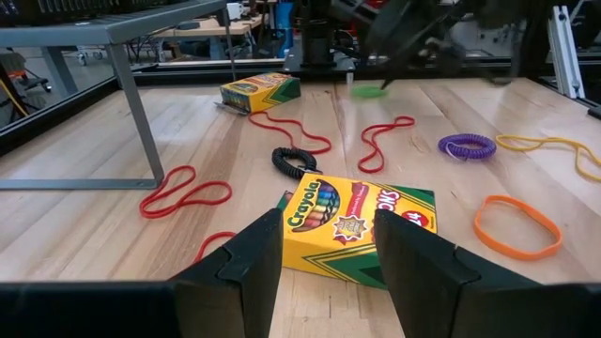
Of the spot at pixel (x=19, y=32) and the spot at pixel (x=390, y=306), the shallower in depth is the spot at pixel (x=390, y=306).
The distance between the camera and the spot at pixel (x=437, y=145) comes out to 0.327 m.
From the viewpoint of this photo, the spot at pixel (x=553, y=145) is 0.320 m away.
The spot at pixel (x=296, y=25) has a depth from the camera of 0.508 m.
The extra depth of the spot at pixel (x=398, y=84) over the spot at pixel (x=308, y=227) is 0.320 m.
